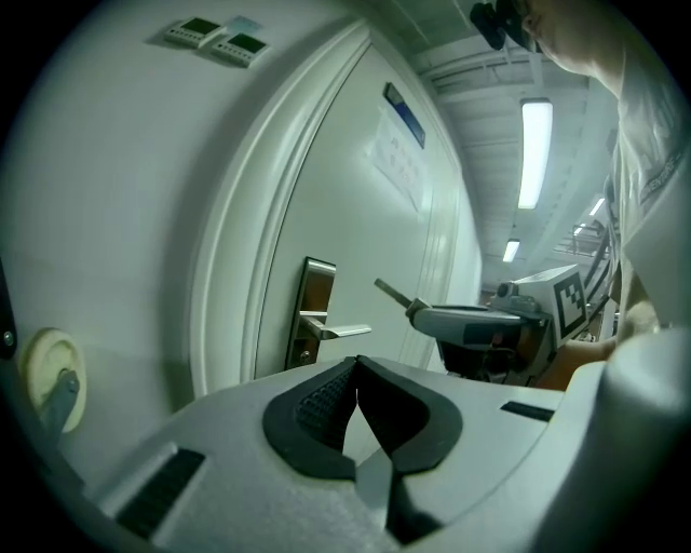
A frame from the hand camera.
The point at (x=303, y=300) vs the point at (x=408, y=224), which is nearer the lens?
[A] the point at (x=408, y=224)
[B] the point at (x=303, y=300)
[B]

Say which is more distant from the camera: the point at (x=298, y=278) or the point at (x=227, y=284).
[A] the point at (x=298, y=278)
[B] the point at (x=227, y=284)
[A]

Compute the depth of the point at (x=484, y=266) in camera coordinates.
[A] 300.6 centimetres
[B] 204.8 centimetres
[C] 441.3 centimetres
[A]

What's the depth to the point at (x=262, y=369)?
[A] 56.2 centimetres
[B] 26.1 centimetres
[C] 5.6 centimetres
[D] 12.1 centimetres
[B]

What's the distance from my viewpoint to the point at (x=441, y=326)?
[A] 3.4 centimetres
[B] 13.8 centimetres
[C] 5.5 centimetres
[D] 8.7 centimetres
[B]

